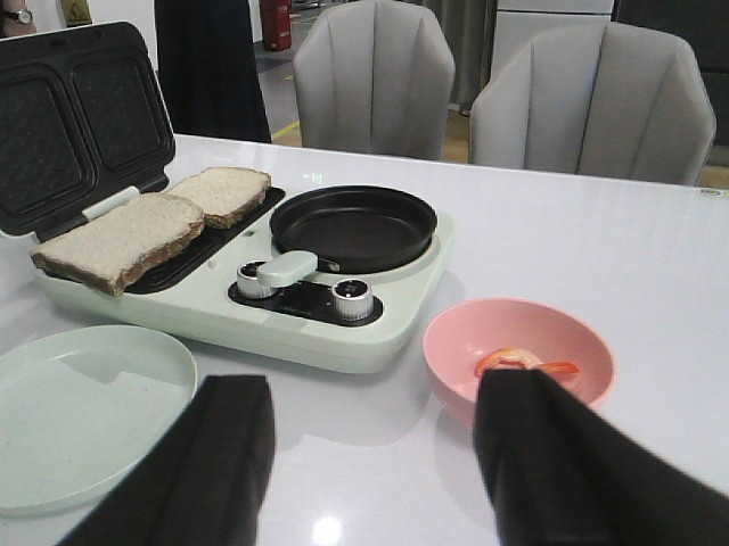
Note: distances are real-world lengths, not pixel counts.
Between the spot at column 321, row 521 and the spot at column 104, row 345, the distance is 10.1 in.
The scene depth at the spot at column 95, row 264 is 18.6 in.
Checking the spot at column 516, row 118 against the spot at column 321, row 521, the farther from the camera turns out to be the spot at column 516, row 118.
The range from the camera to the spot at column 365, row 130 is 72.8 in.
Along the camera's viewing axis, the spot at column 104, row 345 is 19.2 in out.
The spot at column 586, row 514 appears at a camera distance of 3.0 in.
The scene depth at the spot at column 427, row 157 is 70.7 in.
